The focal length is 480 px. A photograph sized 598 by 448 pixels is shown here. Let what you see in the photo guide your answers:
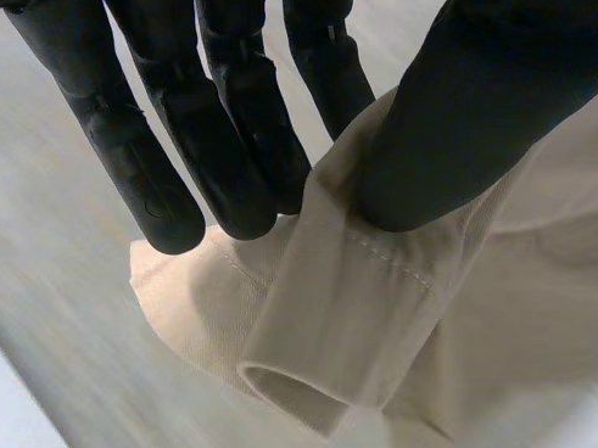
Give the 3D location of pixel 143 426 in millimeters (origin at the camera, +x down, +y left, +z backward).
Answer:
(268, 206, -618)

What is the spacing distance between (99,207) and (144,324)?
0.177 m

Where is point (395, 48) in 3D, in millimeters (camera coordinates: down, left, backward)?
(-249, -136, -686)

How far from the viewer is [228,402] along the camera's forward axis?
618 millimetres

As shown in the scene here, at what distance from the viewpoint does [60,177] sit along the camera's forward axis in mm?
684

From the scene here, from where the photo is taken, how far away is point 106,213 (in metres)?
0.671

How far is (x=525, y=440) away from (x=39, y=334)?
656mm

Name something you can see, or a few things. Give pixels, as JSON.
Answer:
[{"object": "stitched hem", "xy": [384, 258]}]

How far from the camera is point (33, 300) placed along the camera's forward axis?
0.655 meters

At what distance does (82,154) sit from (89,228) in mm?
110

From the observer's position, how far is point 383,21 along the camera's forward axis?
69.4 centimetres

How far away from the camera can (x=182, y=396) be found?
622 mm

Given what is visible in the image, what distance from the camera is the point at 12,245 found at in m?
0.672

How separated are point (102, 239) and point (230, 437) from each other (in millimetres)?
321

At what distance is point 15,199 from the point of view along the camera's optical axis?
2.241 ft
